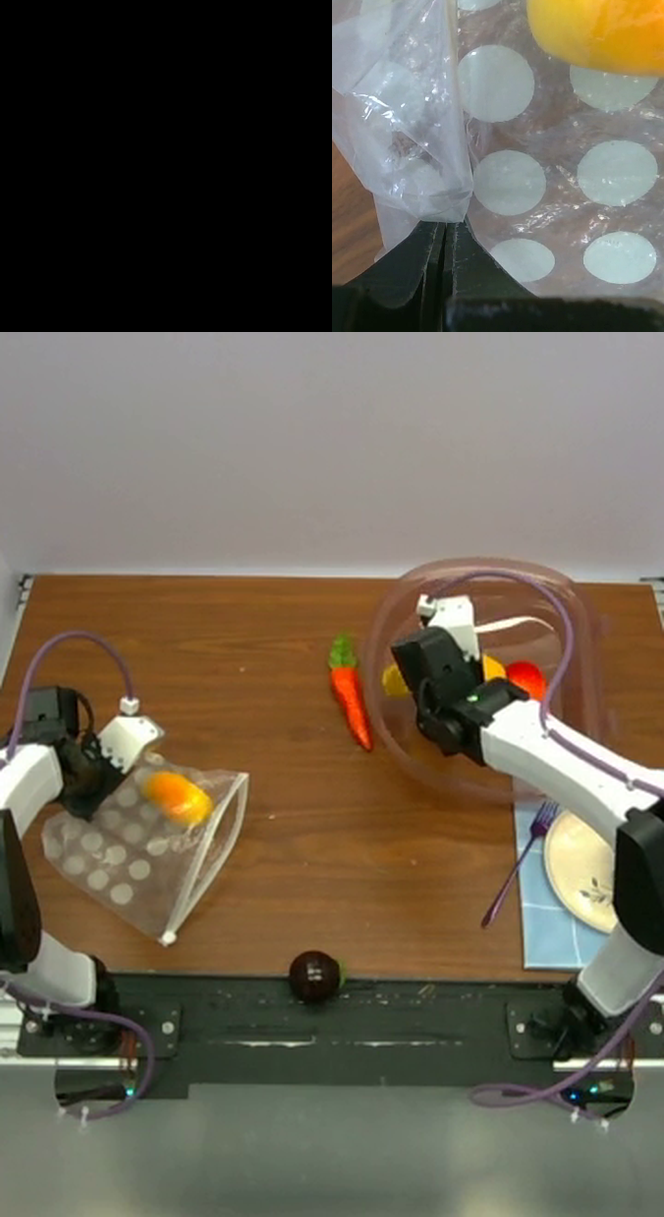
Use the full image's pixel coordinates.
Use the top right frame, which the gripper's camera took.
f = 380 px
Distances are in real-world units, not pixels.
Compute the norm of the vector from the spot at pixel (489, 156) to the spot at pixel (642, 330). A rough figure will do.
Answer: 5 inches
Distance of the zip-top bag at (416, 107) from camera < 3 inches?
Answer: no
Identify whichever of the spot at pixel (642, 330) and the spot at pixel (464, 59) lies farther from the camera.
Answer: the spot at pixel (464, 59)
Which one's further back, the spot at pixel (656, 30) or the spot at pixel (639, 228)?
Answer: the spot at pixel (639, 228)
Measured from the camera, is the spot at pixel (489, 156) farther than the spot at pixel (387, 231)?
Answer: no
